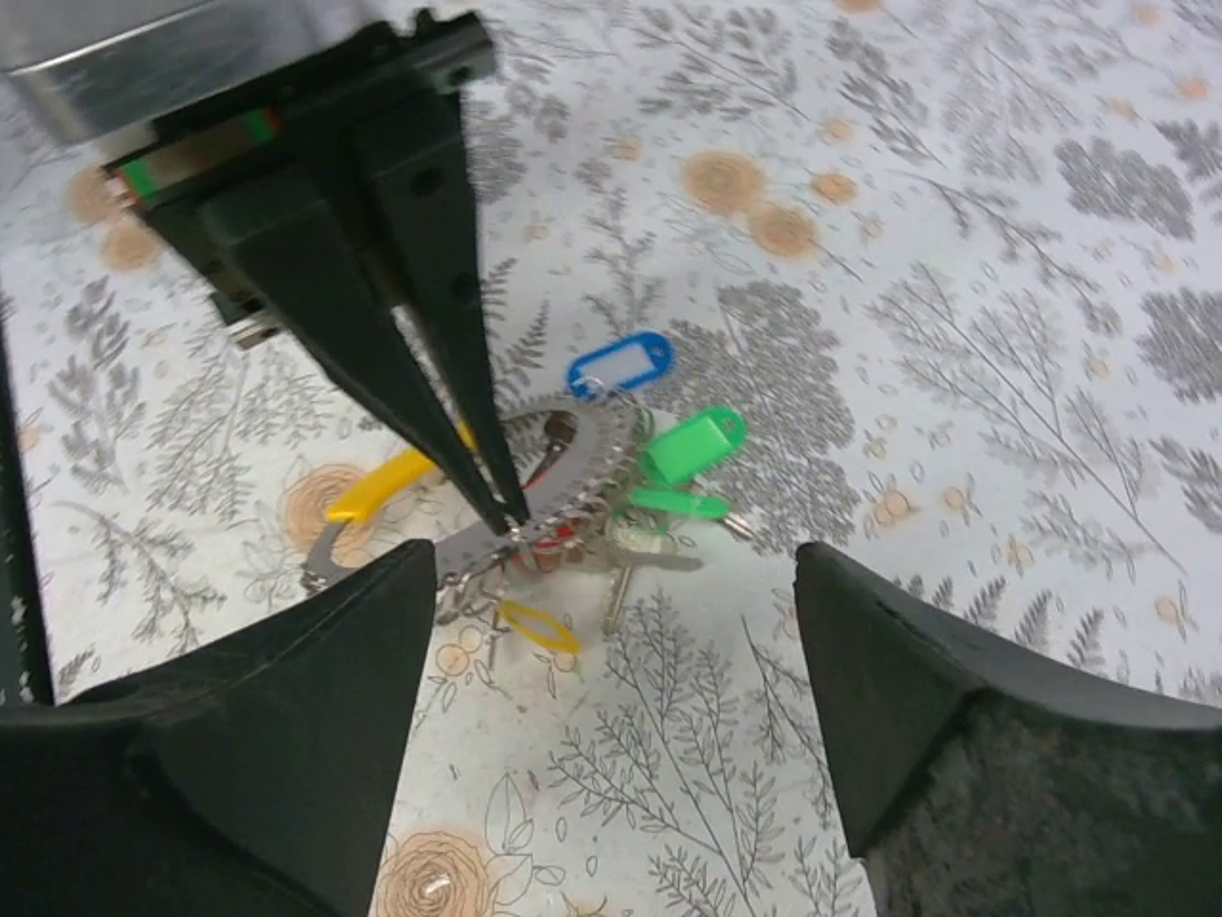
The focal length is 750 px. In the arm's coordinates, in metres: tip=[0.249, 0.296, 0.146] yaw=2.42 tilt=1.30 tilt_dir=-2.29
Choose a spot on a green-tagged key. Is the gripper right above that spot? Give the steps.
Green-tagged key: pixel (707, 438)
Where the gripper would land: (619, 672)
Error right in the picture ≈ 0.037 m
Error up in the picture ≈ 0.093 m
Picture right, in the arm's axes = (cos(yaw), sin(yaw)) = (cos(2.42), sin(2.42)) = (-0.751, 0.661)
Picture up, in the arm's axes = (-sin(yaw), cos(yaw)) = (-0.661, -0.751)
Move = error right * picture right + error up * picture up = 0.037 * (-0.751, 0.661) + 0.093 * (-0.661, -0.751) = (-0.089, -0.045) m
New position = tip + move = (0.249, 0.296) + (-0.089, -0.045) = (0.160, 0.251) m
Length of the move = sqrt((-0.089)^2 + (-0.045)^2) = 0.100 m
Lined up (within 0.02 m)? 0.100 >= 0.02, so no
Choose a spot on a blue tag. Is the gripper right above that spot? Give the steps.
Blue tag: pixel (634, 362)
Where the gripper would land: (619, 672)
Error right in the picture ≈ 0.006 m
Error up in the picture ≈ 0.123 m
Picture right, in the arm's axes = (cos(yaw), sin(yaw)) = (cos(2.42), sin(2.42)) = (-0.751, 0.661)
Picture up, in the arm's axes = (-sin(yaw), cos(yaw)) = (-0.661, -0.751)
Move = error right * picture right + error up * picture up = 0.006 * (-0.751, 0.661) + 0.123 * (-0.661, -0.751) = (-0.086, -0.088) m
New position = tip + move = (0.249, 0.296) + (-0.086, -0.088) = (0.163, 0.208) m
Length of the move = sqrt((-0.086)^2 + (-0.088)^2) = 0.123 m
Lined up (within 0.02 m)? 0.123 >= 0.02, so no
